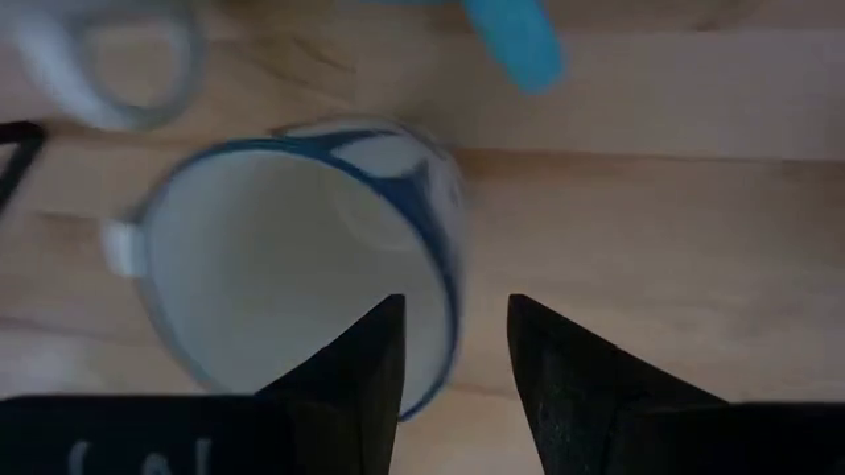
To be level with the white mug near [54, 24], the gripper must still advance 0.028 meters.
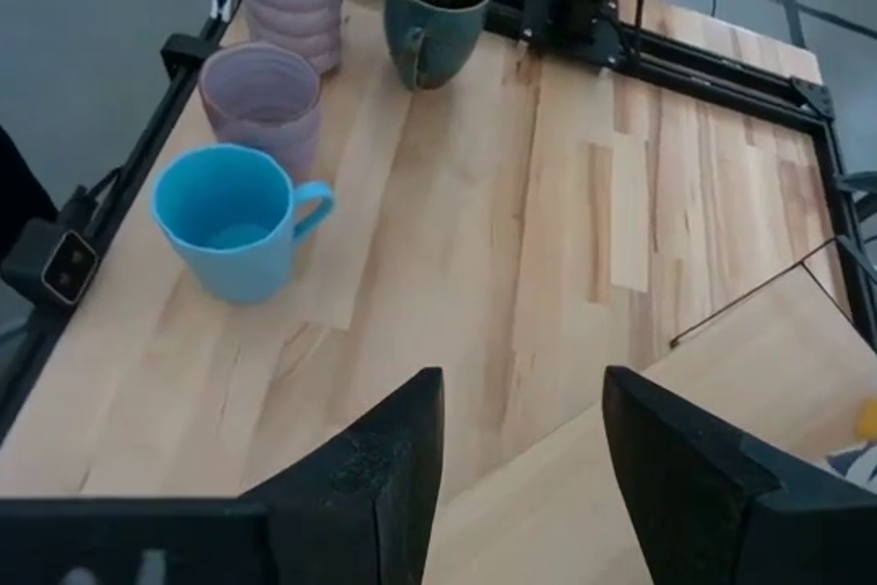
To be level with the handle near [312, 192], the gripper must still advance 0.289 meters.
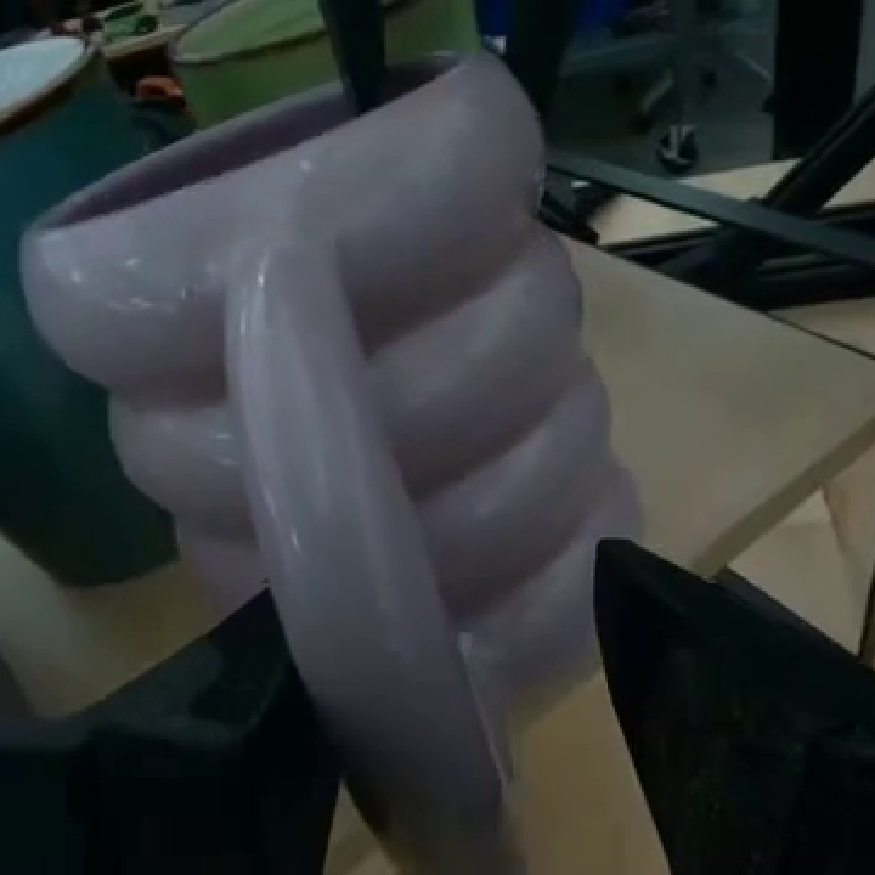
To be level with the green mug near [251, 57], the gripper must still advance 0.122 meters.
